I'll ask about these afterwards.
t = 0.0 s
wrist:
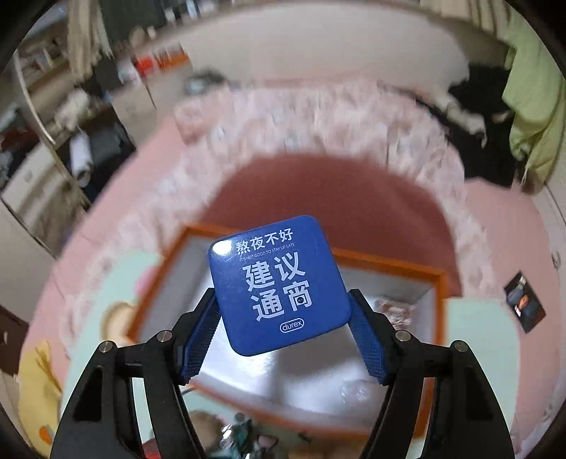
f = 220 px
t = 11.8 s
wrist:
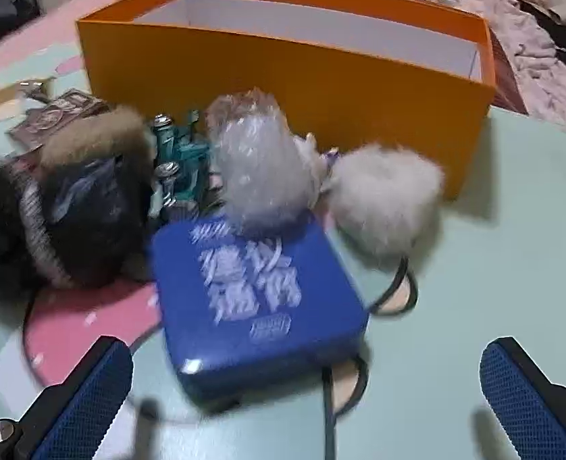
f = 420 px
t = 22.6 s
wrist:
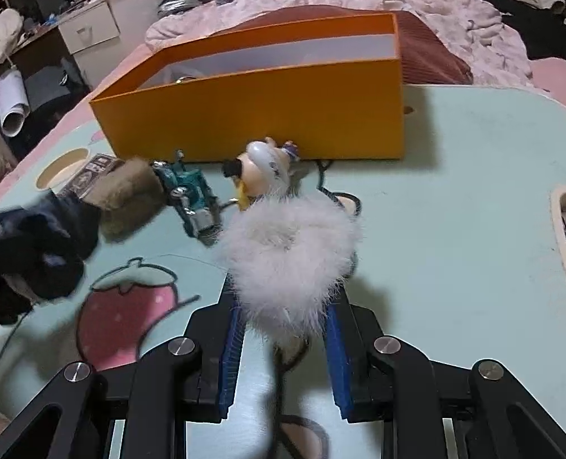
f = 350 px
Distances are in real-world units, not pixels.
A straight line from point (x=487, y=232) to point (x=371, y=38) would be 18.8 cm long.
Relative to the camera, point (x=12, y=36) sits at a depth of 117.1 cm.
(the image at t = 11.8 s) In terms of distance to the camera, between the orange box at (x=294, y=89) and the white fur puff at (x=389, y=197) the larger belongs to the orange box.
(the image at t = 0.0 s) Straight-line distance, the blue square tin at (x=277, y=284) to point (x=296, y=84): 93.7 cm.
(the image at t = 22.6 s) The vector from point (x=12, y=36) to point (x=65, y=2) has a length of 34.9 cm.
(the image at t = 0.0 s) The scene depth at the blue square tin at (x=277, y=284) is 8.6 cm.
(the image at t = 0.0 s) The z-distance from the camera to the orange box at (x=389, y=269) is 17.6 cm.
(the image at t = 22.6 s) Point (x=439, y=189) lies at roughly 18.5 cm from the camera.
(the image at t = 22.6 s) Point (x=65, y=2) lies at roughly 128.6 cm from the camera.
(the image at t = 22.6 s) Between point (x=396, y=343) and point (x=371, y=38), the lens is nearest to point (x=396, y=343).
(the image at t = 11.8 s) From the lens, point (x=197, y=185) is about 18.3 cm away.
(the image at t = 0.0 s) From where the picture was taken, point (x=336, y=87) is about 54.5 cm away.
